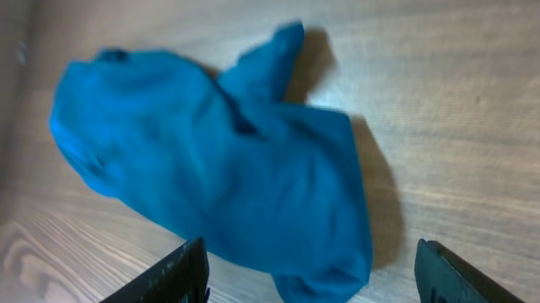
The gap between the jaw tips and the blue fabric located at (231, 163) is about twenty-one centimetres.
